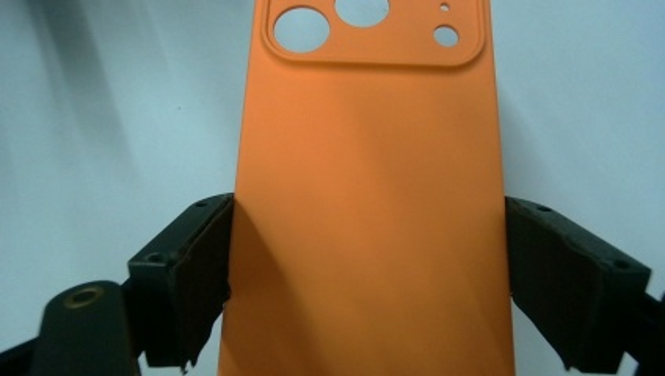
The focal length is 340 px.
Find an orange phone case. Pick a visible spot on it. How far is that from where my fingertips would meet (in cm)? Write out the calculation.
Where the fingertips would meet: at (359, 207), depth ≈ 11.2 cm
Orange phone case: at (370, 295), depth ≈ 7.7 cm
Ahead = object depth − fingertip depth = 7.7 − 11.2 = -3.5 cm
Right of the fingertips ≈ 0.0 cm
Down from the fingertips ≈ 1.8 cm
Distance = √(ahead² + right² + down²) = √((-3.5)² + 0.0² + 1.8²) = 3.9 cm
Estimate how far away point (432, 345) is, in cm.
7.5
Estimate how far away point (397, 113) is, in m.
0.085
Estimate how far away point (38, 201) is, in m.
0.171
